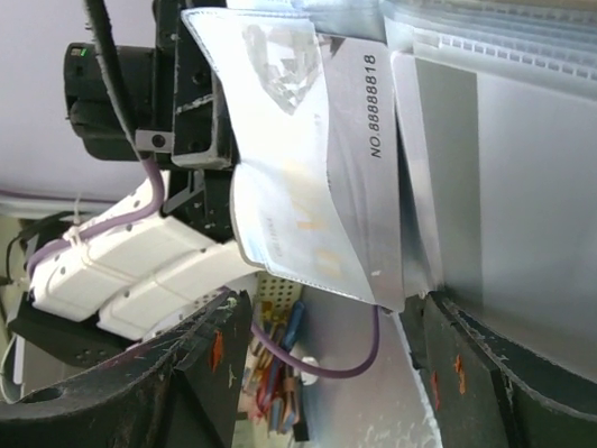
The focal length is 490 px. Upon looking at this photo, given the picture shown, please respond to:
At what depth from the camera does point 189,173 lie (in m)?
0.37

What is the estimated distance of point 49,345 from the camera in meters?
0.48

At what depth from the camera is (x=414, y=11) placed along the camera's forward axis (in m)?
0.09

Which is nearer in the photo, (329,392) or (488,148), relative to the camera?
(488,148)

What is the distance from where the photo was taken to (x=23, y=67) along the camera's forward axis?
624mm

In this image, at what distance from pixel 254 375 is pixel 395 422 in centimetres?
39.9

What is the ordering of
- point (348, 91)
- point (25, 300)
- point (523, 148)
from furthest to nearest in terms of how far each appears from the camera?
point (25, 300) > point (348, 91) > point (523, 148)

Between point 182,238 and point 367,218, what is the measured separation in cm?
28.0

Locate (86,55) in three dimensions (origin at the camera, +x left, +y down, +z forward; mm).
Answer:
(120, -96, 290)

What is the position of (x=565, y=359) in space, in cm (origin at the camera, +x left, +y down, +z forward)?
(-6.5, 3.3, 11.1)

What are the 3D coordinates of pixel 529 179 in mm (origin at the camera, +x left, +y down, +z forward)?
(-45, -9, 91)

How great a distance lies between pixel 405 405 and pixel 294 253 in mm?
331

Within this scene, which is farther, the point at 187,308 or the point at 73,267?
the point at 187,308

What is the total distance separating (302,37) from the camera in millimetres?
115

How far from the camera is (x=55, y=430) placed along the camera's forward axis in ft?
0.18

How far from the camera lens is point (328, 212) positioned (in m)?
0.14

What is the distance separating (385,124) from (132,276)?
1.225 feet

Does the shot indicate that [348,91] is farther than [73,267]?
No

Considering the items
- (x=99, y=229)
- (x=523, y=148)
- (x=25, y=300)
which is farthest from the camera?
(x=25, y=300)

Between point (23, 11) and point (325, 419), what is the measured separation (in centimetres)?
62.9

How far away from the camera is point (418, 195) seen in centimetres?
11.6

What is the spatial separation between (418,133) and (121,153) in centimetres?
26.3

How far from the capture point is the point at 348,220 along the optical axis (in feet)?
0.45
